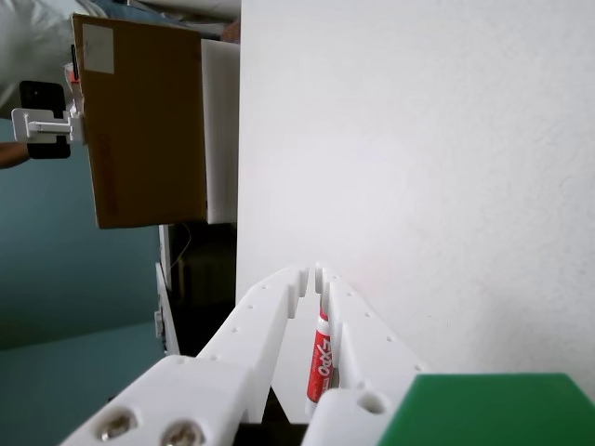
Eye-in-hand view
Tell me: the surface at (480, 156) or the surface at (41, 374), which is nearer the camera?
The surface at (480, 156)
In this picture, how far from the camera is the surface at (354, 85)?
20.7 cm
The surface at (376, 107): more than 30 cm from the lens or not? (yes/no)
No
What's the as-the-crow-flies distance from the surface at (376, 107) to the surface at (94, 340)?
431.3 cm
